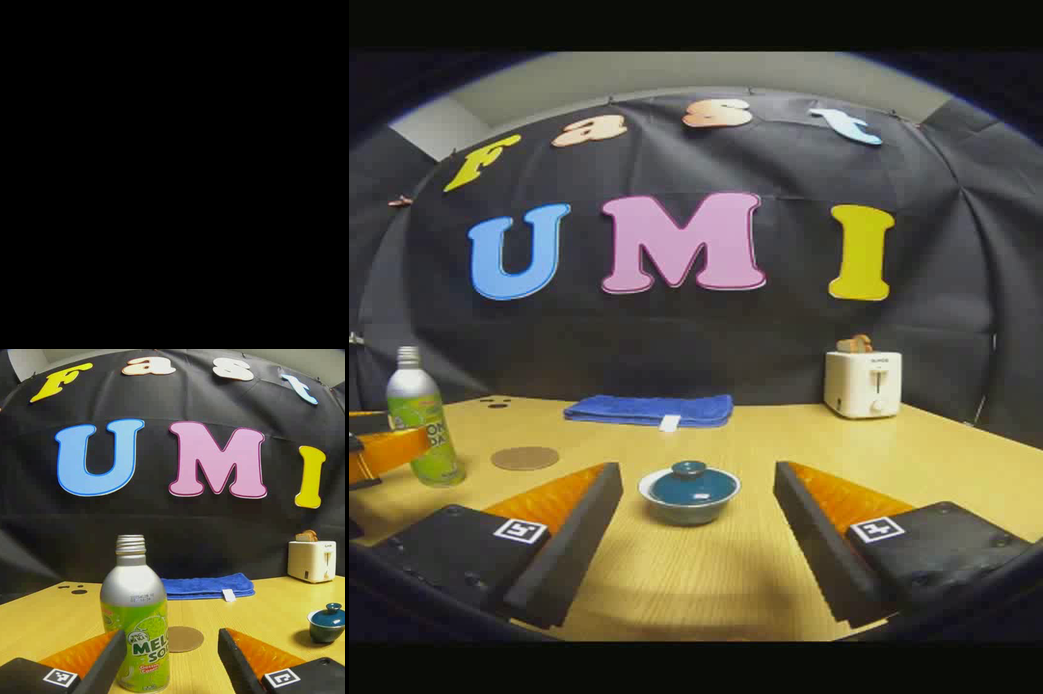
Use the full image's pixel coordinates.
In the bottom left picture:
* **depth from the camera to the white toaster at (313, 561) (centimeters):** 55.5
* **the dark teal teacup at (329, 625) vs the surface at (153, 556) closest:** dark teal teacup at (329, 625)
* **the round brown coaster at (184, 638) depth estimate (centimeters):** 26.6
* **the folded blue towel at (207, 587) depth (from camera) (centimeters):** 55.4
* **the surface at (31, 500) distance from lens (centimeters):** 57.0
